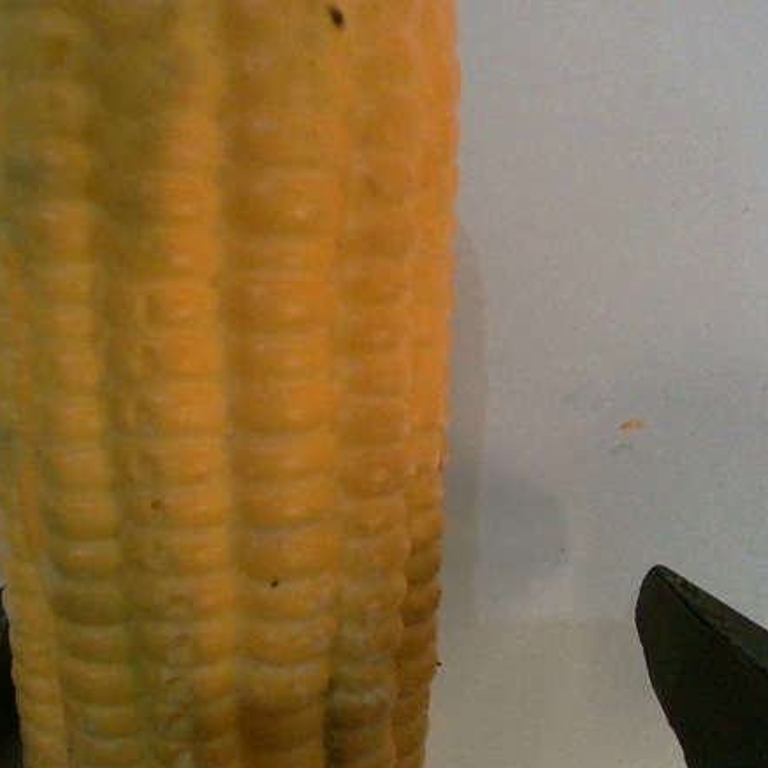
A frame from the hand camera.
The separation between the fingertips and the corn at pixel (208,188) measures 62 mm.
